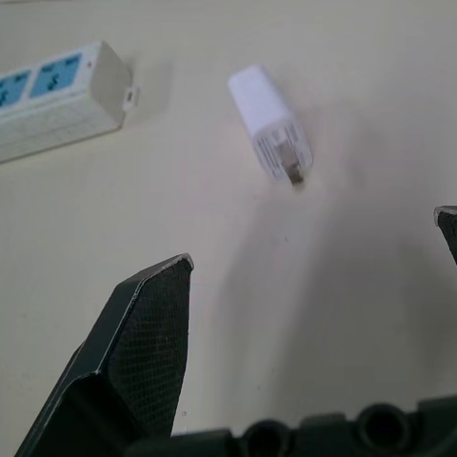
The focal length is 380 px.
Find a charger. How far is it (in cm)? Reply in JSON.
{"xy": [269, 136], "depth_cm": 15.8}
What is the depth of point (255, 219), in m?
0.170
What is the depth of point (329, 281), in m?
0.146
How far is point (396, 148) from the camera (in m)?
0.167
